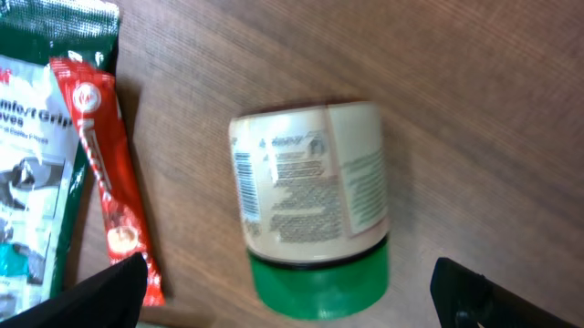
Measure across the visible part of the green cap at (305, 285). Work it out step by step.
Real size ≈ 5.9 cm
Endpoints: (257, 291), (388, 275)
Size in pixels = √((388 - 257)² + (291 - 275)²) = 132 px
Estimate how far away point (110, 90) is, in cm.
16.2
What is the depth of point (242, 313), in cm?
19.3
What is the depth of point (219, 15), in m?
0.17
